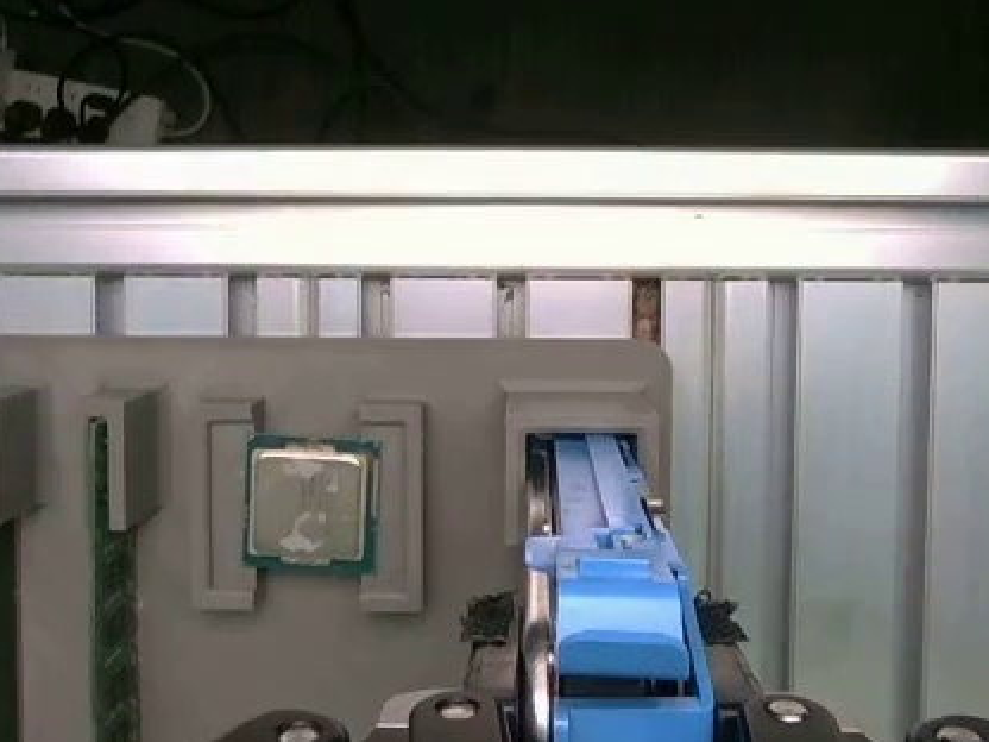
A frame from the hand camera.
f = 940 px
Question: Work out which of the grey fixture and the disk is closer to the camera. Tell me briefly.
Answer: The disk, I think.

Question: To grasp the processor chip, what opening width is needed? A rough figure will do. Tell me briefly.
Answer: My estimate is 0.04m.

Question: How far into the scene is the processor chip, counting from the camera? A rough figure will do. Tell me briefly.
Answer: I'd say 0.26m.

